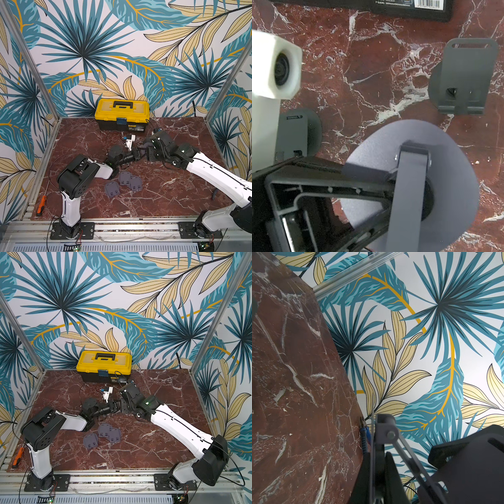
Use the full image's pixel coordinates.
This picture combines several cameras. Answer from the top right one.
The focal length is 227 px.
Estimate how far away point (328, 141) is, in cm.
34.4
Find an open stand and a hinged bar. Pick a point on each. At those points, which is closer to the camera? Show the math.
Open stand: pixel (463, 77), depth ≈ 27.0 cm
Hinged bar: pixel (405, 217), depth ≈ 11.4 cm
Comparison: 11.4 < 27.0
Answer: hinged bar
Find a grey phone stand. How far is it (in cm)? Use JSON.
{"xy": [454, 178], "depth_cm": 13.7}
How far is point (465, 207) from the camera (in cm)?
14.1
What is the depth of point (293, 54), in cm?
13.7
